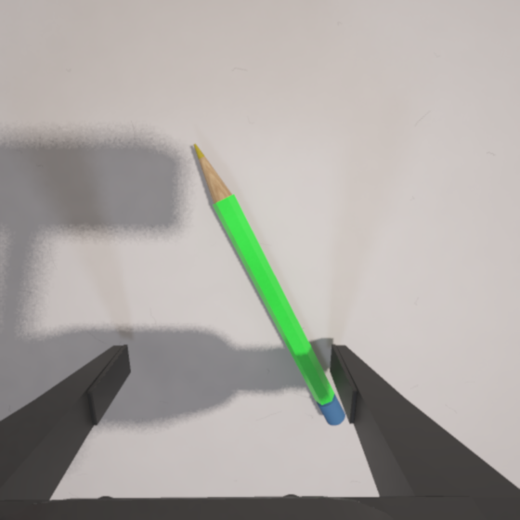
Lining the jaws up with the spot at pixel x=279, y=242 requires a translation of 2.0 centimetres to the right and 4.8 centimetres up.
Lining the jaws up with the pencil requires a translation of 1.7 centimetres to the right and 3.0 centimetres up.
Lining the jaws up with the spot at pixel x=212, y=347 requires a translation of 0.9 centimetres to the left and 0.0 centimetres up.
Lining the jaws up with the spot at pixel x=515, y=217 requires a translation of 11.2 centimetres to the right and 5.8 centimetres up.
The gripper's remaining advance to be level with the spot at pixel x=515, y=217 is 0.5 centimetres.
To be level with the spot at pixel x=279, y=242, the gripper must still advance 0.7 centimetres.
